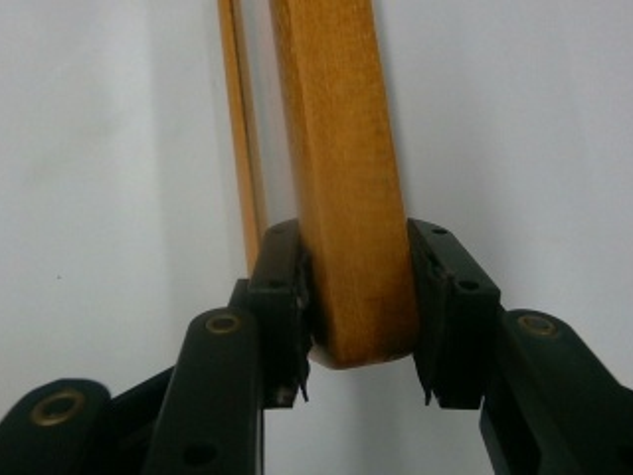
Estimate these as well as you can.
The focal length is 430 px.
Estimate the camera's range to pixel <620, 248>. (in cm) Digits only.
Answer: 23
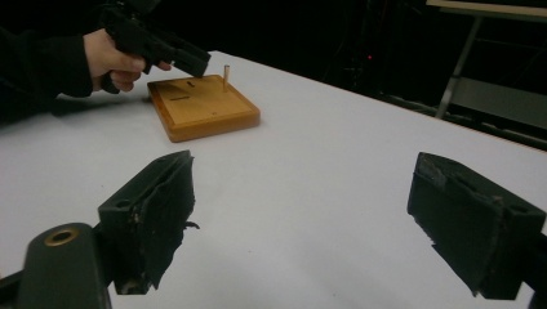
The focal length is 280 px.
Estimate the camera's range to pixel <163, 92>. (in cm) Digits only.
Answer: 41
